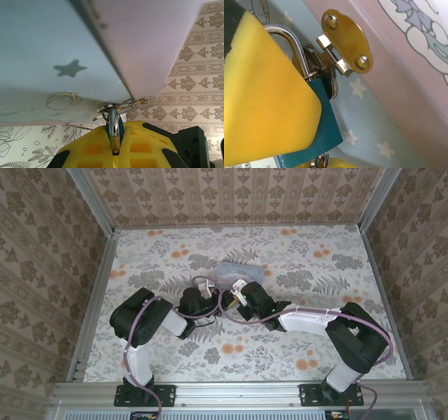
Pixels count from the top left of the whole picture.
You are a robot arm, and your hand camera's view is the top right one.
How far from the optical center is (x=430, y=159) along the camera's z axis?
73mm

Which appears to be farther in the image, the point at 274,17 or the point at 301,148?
the point at 274,17

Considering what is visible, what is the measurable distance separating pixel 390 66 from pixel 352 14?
0.02m

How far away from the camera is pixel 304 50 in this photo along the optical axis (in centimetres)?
8.8

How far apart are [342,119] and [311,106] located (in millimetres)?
28

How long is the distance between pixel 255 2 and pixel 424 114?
85 millimetres

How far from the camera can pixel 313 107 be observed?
7.1 centimetres

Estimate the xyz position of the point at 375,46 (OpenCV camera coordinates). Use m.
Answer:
(0.012, -0.012, 0.072)

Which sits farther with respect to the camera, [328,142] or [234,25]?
[328,142]

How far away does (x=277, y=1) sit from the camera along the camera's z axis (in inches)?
3.69

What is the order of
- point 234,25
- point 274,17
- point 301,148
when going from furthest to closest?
point 274,17 > point 301,148 > point 234,25

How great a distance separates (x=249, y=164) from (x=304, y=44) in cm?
9.3

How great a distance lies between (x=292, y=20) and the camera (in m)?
0.09

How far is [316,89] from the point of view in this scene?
8.0cm

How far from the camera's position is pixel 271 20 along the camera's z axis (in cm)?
10.1

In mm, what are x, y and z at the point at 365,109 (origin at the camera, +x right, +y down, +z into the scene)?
(11, 9, 86)

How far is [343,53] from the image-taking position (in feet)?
0.25
